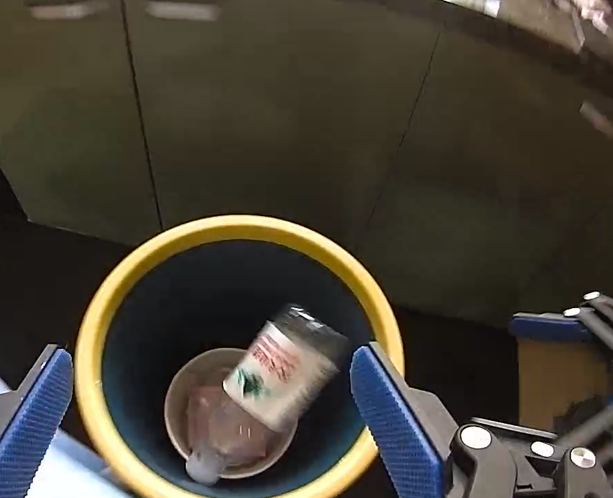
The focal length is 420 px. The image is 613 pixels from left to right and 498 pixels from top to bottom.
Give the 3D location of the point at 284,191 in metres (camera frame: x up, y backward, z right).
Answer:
(0.098, -0.724, -0.037)

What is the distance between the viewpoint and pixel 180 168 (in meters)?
0.709

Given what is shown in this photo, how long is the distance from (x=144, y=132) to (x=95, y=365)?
48.7 centimetres

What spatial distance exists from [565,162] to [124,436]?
67.0 cm

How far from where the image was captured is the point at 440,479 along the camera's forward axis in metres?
0.070

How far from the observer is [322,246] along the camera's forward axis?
0.337 metres

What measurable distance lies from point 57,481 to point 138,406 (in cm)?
14.0

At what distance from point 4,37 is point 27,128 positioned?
0.713 ft

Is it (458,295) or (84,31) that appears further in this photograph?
(458,295)

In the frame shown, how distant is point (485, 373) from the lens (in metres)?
0.990

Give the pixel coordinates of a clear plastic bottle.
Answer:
[279, 375]

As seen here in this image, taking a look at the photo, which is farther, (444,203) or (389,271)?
(389,271)

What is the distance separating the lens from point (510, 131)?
1.781 feet

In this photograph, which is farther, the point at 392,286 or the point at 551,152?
the point at 392,286

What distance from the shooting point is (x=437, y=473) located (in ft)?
0.234

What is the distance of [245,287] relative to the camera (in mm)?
376

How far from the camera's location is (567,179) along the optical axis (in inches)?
23.25

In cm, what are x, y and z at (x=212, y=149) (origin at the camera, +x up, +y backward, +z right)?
(16.2, -66.2, -14.8)
